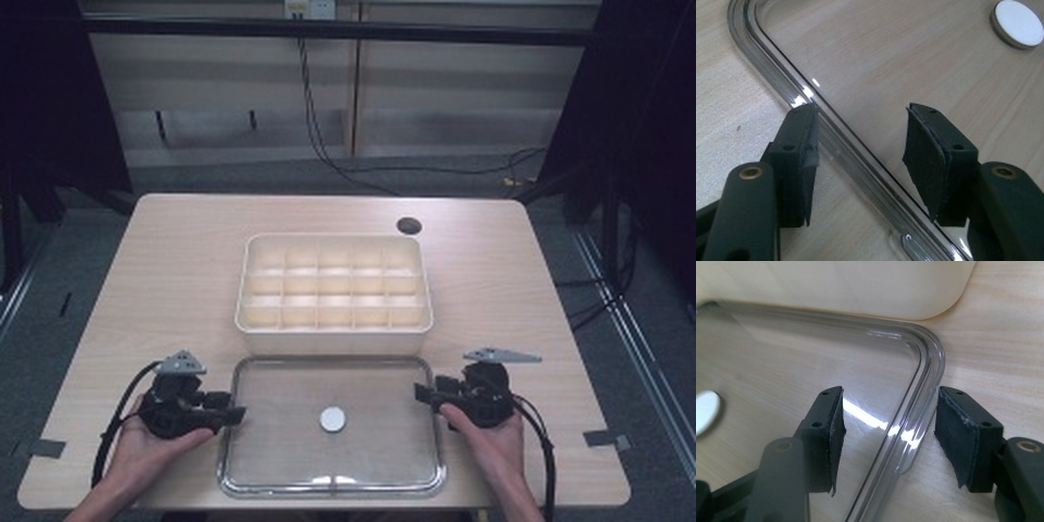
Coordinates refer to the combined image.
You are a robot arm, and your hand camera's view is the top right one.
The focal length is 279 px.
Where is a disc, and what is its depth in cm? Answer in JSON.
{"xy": [1019, 23], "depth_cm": 17.4}
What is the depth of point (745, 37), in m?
0.12
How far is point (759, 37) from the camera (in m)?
0.13
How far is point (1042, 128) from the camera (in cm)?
15.2
